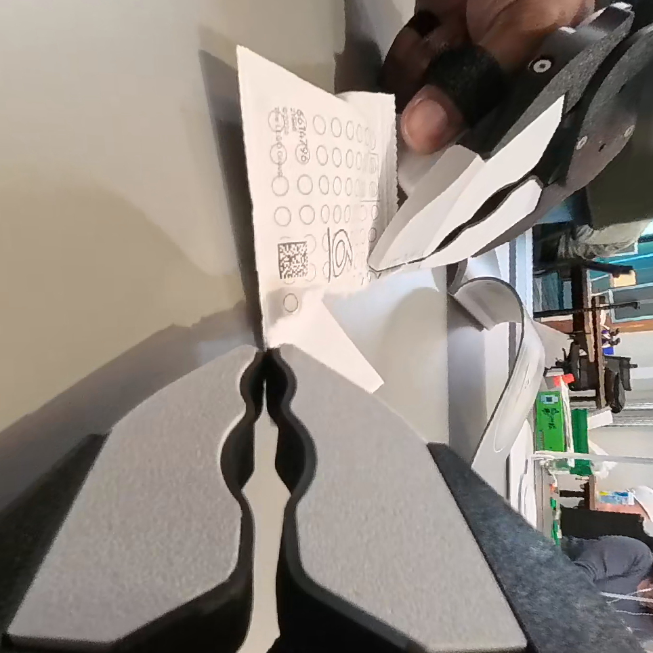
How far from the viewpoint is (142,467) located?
84mm

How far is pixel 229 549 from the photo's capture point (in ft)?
0.234

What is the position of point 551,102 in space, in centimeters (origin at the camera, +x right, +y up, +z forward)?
(8.1, 8.1, 22.6)

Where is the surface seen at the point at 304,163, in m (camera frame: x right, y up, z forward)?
(-0.009, 0.050, 0.181)

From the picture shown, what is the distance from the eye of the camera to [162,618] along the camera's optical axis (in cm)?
6.1

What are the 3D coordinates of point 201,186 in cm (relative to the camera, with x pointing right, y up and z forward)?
(-3.7, 3.8, 15.6)

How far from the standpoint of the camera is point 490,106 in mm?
237

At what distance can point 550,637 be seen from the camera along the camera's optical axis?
0.065 m

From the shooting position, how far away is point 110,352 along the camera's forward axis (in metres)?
0.118

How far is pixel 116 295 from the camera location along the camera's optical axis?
0.402 feet

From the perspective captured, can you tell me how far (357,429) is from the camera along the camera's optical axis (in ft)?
0.325

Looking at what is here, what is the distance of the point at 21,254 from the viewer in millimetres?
102
